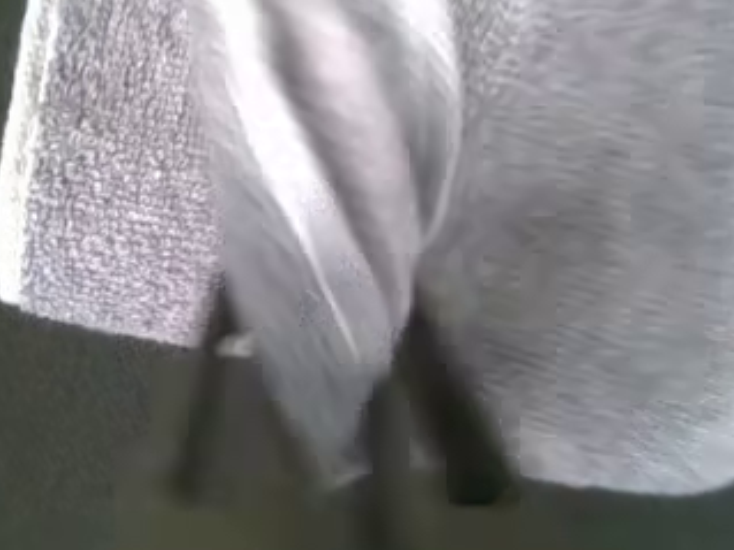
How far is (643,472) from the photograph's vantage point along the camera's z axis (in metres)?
0.152

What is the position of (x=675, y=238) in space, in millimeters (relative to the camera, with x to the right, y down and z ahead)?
(52, -6, 137)

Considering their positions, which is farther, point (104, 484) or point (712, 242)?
point (104, 484)

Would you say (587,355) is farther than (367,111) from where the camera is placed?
Yes

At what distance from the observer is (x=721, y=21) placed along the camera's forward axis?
0.411ft

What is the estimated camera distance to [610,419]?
146mm

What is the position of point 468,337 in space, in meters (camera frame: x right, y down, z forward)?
(0.016, 0.010, 0.126)

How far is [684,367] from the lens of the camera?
0.145m

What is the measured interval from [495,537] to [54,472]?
0.127 meters

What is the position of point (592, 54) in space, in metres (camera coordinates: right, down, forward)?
(0.035, -0.035, 0.127)

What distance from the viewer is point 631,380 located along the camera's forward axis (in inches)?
5.62

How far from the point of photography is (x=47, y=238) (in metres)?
0.119

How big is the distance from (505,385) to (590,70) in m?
0.053

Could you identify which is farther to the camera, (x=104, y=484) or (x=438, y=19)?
(x=104, y=484)

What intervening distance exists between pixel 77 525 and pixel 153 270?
8.8cm

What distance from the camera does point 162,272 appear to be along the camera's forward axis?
12.2cm

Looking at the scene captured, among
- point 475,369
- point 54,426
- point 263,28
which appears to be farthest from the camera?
point 54,426

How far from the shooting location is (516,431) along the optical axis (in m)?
0.134

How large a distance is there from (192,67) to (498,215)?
5.2 cm

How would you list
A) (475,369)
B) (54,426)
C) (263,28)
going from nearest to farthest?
(263,28)
(475,369)
(54,426)

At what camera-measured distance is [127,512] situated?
0.576ft

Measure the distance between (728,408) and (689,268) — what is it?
0.100ft

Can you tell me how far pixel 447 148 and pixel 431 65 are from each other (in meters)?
0.012
